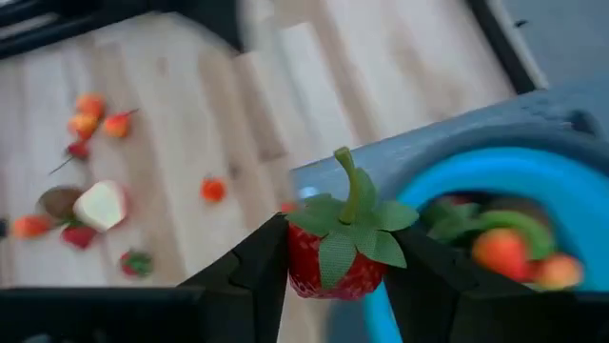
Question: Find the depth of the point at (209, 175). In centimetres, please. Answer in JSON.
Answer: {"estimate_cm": 41.3}

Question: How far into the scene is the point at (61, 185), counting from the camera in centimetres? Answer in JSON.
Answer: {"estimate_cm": 41.8}

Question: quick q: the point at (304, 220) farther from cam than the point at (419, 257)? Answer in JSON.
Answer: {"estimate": true}

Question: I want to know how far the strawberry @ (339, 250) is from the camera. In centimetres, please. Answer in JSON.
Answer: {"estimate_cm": 8.6}

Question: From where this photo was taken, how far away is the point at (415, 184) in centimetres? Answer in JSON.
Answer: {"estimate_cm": 20.0}

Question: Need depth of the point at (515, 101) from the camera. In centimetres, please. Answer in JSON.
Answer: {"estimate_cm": 27.3}

